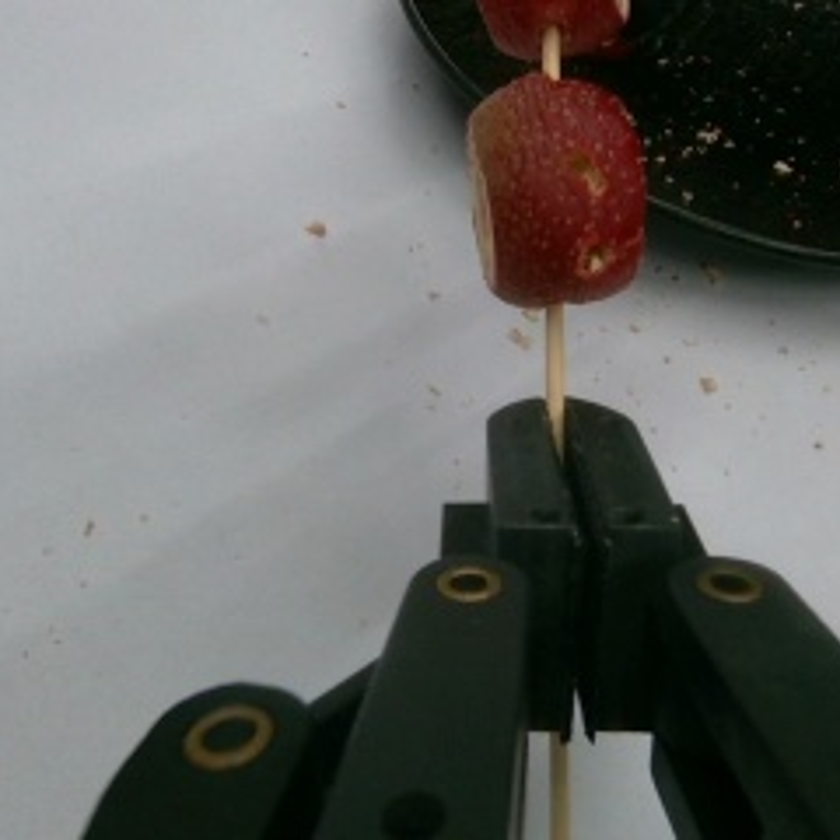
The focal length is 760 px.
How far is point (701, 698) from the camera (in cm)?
6.3
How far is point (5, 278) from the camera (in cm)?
15.6
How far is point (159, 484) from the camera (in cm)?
13.8
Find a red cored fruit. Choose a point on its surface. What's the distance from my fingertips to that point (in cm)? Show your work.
Where the fingertips would meet: at (541, 470), depth ≈ 11.4 cm
Red cored fruit: at (551, 131), depth ≈ 7.9 cm
Forward = object depth - fingertip depth = 7.9 - 11.4 = -3.5 cm
Right of the fingertips ≈ -0.2 cm
Down from the fingertips ≈ -3.8 cm
Straight-line distance = √(forward² + right² + down²) = √((-3.5)² + (-0.2)² + (-3.8)²) = 5.2 cm
